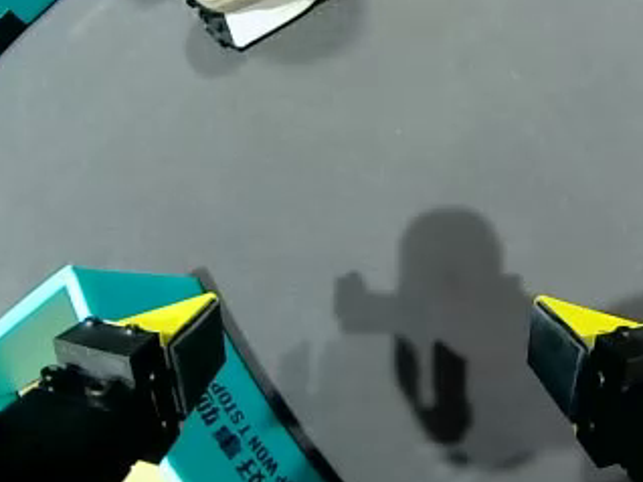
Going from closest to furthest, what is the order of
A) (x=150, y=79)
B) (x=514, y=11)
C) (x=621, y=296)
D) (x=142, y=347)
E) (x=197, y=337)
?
(x=142, y=347) → (x=197, y=337) → (x=621, y=296) → (x=514, y=11) → (x=150, y=79)

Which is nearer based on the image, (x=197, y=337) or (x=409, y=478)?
(x=197, y=337)

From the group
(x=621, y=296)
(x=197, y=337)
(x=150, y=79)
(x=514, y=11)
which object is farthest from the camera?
(x=150, y=79)

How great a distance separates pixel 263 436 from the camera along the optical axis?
0.269 m

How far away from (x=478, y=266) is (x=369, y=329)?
8.9 centimetres

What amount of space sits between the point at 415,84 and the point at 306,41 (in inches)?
3.94

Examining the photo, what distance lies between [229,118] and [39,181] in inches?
9.11

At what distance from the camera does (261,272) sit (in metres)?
0.319

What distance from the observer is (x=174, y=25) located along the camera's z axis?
1.174 feet

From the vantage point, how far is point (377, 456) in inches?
11.45

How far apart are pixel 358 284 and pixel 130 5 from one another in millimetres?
365

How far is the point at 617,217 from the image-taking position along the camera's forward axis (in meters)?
0.266

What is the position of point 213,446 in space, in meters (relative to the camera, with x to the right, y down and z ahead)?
(-0.063, 0.115, 0.214)

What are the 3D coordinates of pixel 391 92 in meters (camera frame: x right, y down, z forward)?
(0.052, -0.113, 0.310)

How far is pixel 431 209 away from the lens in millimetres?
297

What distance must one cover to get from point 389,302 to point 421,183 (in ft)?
0.291

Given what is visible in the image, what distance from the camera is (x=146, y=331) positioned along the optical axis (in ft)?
0.262

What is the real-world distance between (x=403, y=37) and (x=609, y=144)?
0.621ft

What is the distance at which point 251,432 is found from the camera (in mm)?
259

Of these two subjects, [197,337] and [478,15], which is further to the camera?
[478,15]

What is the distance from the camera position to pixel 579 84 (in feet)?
0.912

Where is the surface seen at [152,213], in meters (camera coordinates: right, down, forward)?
(-0.143, -0.017, 0.342)

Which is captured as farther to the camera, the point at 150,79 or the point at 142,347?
the point at 150,79
